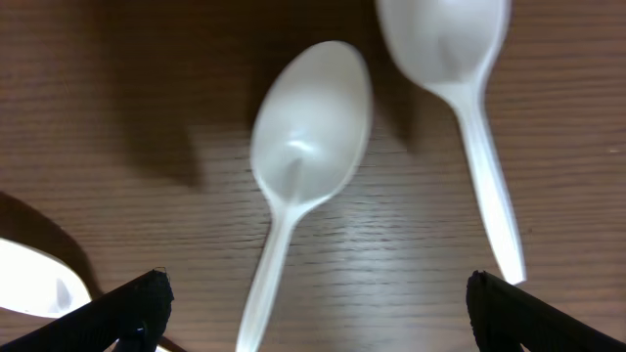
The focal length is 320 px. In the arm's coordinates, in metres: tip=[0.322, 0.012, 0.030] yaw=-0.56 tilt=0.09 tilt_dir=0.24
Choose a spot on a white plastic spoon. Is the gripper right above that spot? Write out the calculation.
White plastic spoon: pixel (444, 33)
Where the gripper would land: (306, 217)
Gap right in the image ≈ 0.043 m
Gap up in the image ≈ 0.072 m
Image right, in the arm's axes = (cos(yaw), sin(yaw)) = (cos(-0.56), sin(-0.56)) = (0.847, -0.531)
Image up, in the arm's axes = (-sin(yaw), cos(yaw)) = (0.531, 0.847)
Move = gap right × image right + gap up × image up = 0.043 × (0.847, -0.531) + 0.072 × (0.531, 0.847) = (0.075, 0.038) m
New position = tip + move = (0.322, 0.012) + (0.075, 0.038) = (0.397, 0.050) m
Distance to move = √(0.075² + 0.038²) = 0.084 m
Lined up (within 0.02 m)? 0.084 ≥ 0.02, so no
